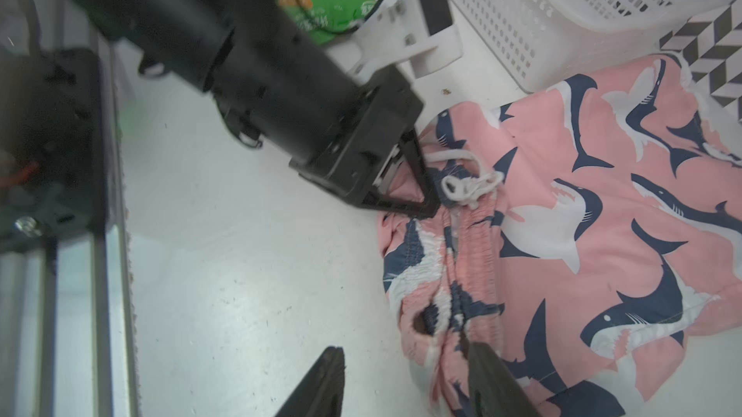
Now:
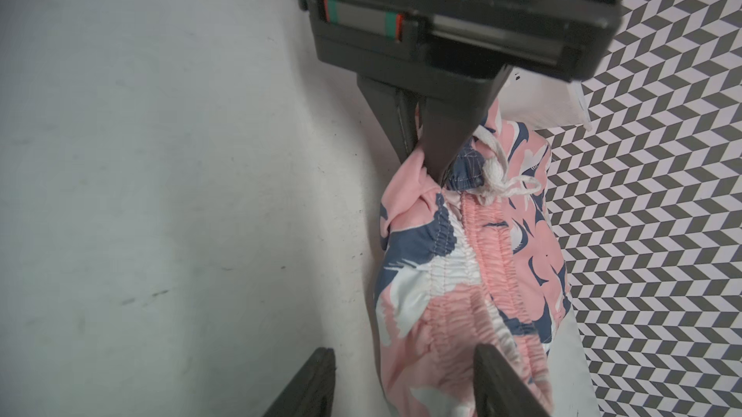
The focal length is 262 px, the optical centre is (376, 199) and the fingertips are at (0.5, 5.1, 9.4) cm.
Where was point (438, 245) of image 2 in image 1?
[409, 259]
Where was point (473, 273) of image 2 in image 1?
[434, 273]
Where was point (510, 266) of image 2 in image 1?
[488, 255]
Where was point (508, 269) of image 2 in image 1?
[485, 258]
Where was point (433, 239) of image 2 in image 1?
[404, 256]
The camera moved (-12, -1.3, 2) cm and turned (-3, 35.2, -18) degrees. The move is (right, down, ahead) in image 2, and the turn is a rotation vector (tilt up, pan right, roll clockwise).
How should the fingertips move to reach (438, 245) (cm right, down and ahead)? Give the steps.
In image 1: (409, 259)
Lens distortion: small
Corrected for the turn = (409, 259) rotated by (3, -35.2, 18) degrees = (218, 232)
Disparity in x = 218 − 438 = -220 px
Pixels from centre = 218 − 376 = -158 px
Depth = (focal length × move right − pixels from centre × move ahead) ÷ disparity = (262 × (-12) − (-158) × 2) ÷ (-220) = (-3144 − (-316)) ÷ (-220) = -2828 ÷ (-220) = 12.9 cm
Right of the camera ≈ 3.0 cm
Down from the camera ≈ 2.1 cm
From the fingertips = (right, down, depth) − fingertips = (3.0, 2.1, 12.9) − (0.5, 5.1, 9.4) = (2.5, -3.0, 3.5) cm
Between the fingers? no
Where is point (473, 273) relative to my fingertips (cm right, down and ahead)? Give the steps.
In image 1: (434, 273)
Lens distortion: small
Corrected for the turn = (434, 273) rotated by (3, -35.2, 18) degrees = (243, 252)
Disparity in x = 243 − 473 = -230 px
Pixels from centre = 243 − 376 = -133 px
Depth = (focal length × move right − pixels from centre × move ahead) ÷ disparity = (262 × (-12) − (-133) × 2) ÷ (-230) = (-3144 − (-266)) ÷ (-230) = -2878 ÷ (-230) = 12.5 cm
Right of the camera ≈ 4.6 cm
Down from the camera ≈ 3.3 cm
From the fingertips = (right, down, depth) − fingertips = (4.6, 3.3, 12.5) − (0.5, 5.1, 9.4) = (4.1, -1.8, 3.1) cm
Between the fingers? no
